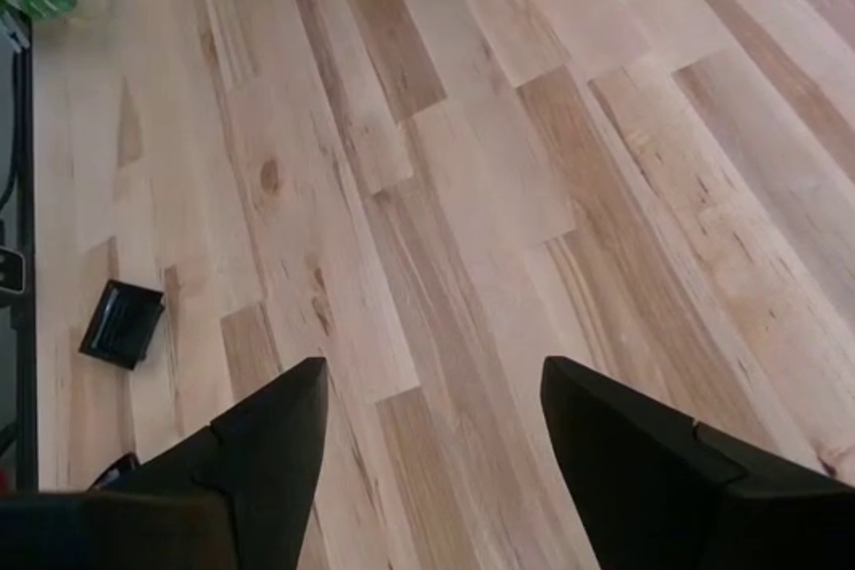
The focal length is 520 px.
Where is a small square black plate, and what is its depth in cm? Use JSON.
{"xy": [119, 332], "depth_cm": 40.2}
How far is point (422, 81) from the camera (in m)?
0.401
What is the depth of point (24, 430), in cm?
42.1
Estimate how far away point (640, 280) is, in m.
0.304
